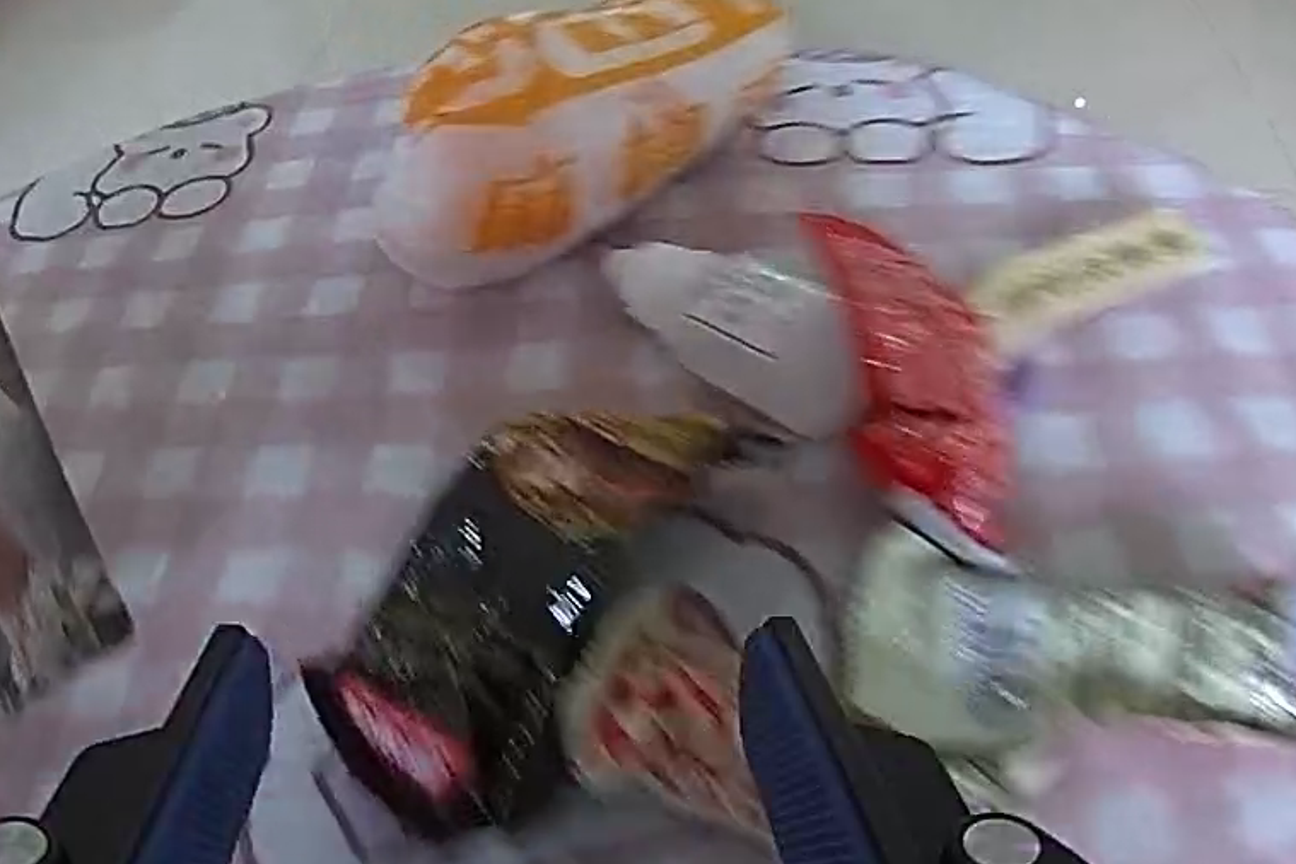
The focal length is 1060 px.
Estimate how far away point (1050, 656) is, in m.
0.136
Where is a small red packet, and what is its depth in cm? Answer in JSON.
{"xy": [929, 437], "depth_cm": 15.5}
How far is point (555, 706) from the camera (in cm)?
13.7
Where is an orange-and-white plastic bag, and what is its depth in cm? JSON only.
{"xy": [542, 122], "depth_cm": 18.1}
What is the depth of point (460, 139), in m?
0.177
